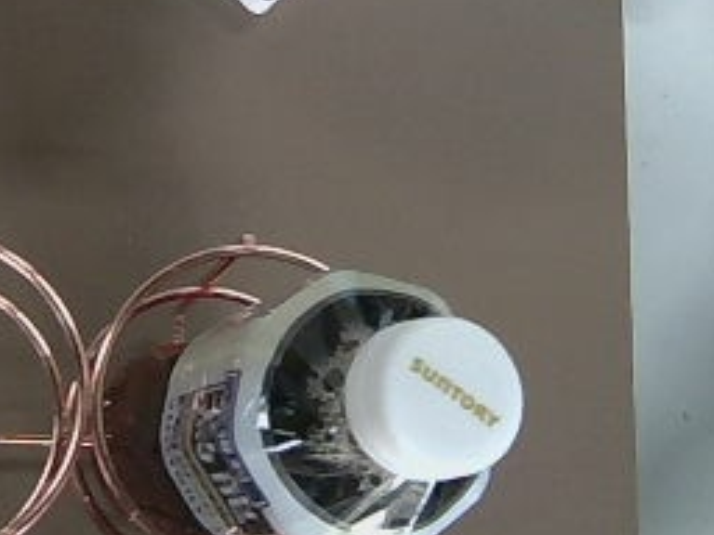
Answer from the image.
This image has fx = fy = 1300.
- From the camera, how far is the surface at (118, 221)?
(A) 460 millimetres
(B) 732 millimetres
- (A) 460 millimetres
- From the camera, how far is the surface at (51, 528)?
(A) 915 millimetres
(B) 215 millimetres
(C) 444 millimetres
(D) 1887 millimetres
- (C) 444 millimetres
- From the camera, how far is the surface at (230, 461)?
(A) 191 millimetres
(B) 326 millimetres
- (B) 326 millimetres
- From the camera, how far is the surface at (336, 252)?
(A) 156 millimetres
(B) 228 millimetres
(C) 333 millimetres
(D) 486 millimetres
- (D) 486 millimetres
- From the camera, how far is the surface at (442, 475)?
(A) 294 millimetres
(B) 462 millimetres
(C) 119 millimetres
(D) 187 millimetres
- (A) 294 millimetres
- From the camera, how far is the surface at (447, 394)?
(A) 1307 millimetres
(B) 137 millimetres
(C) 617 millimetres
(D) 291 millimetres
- (D) 291 millimetres
